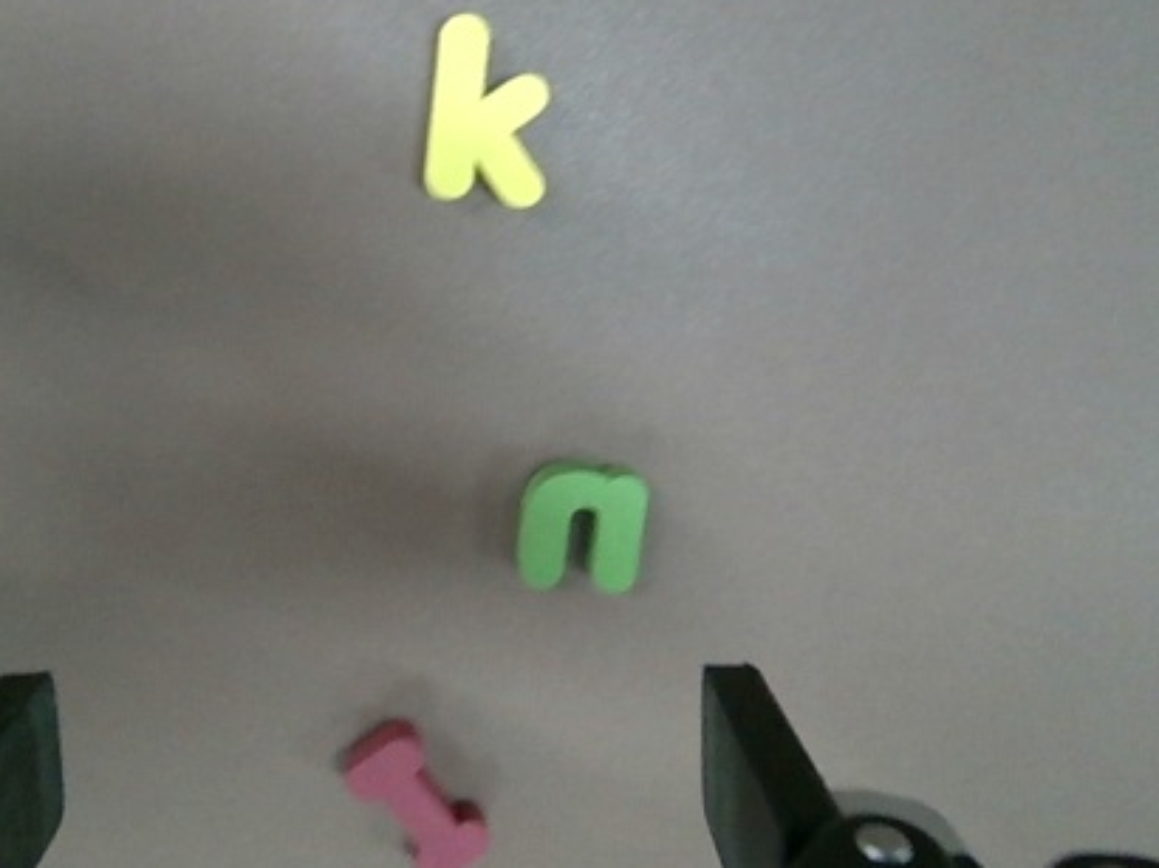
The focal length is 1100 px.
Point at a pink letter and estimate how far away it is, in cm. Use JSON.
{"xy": [416, 798], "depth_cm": 21.8}
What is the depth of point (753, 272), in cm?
21.6
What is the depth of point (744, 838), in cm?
12.6
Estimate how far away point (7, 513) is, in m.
0.21
